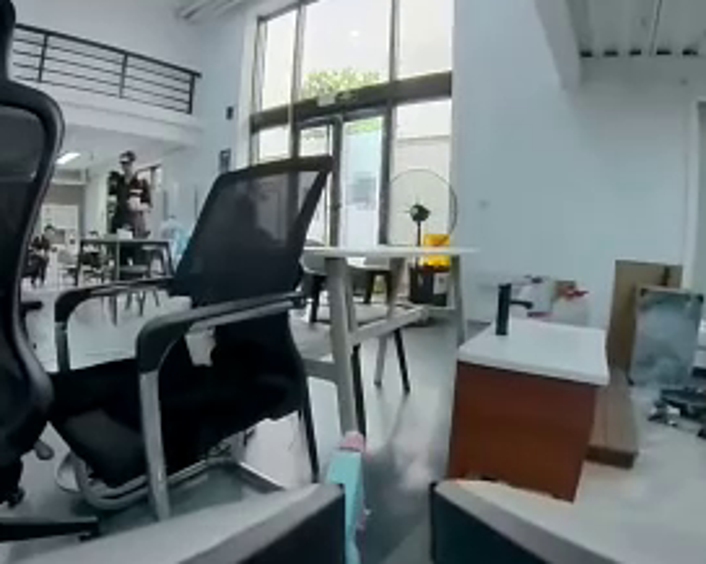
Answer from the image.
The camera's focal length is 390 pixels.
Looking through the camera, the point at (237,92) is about 5.045 m away.
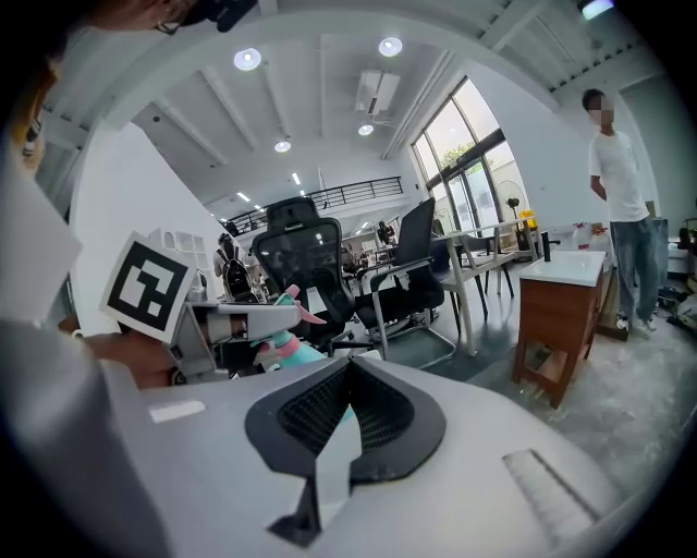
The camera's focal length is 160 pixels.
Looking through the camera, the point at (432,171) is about 4.172 m away.
